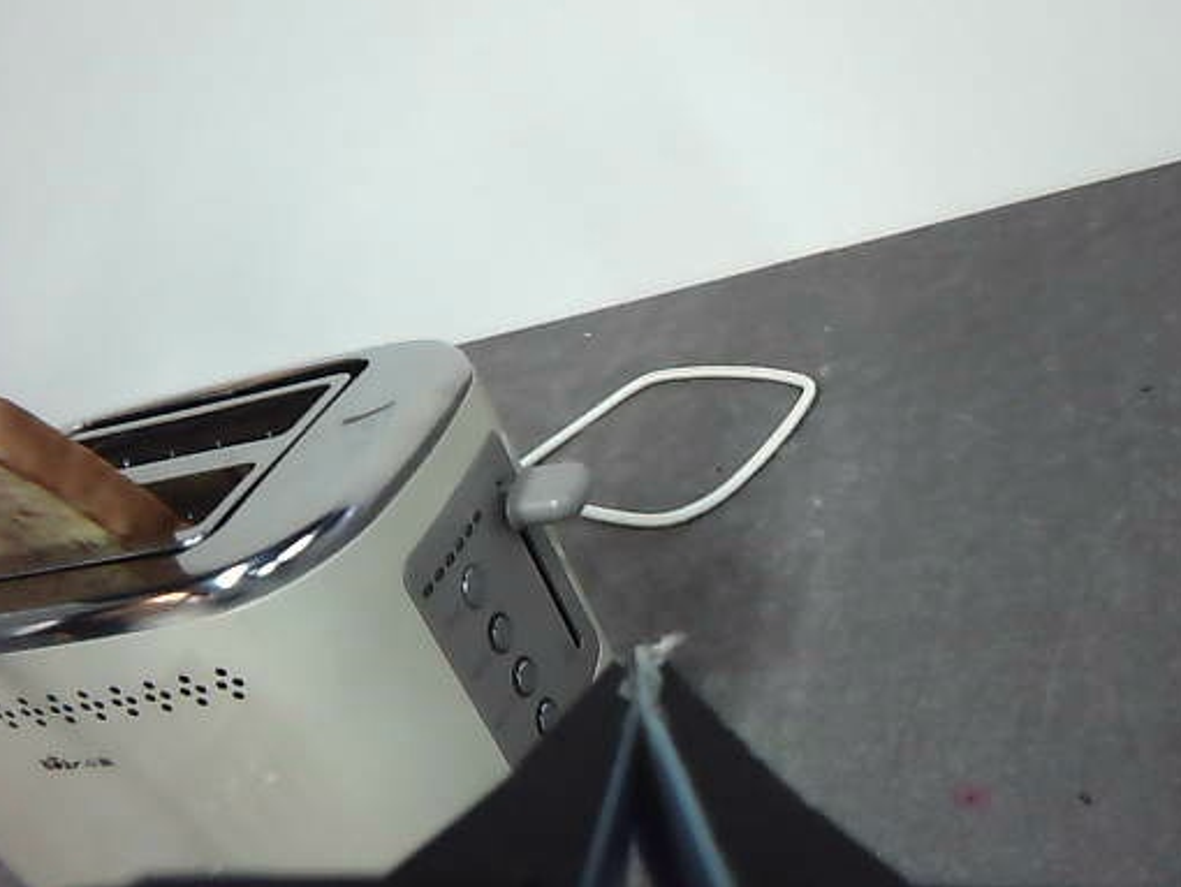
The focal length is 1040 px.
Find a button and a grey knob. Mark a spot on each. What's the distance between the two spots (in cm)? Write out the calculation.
Button: at (524, 677), depth ~ 36.4 cm
Grey knob: at (549, 492), depth ~ 36.3 cm
Gap across the image ~ 6.5 cm
Depth gap = 36.4 - 36.3 = 0.1 cm
Total distance = sqrt(gap across the image**2 + depth gap**2) = sqrt(6.5**2 + 0.1**2) = 6.5 cm
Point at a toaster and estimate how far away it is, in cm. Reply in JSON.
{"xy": [292, 688], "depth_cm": 30.5}
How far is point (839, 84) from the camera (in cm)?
72.9
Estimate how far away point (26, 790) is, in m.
0.36
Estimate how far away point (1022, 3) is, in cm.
67.9
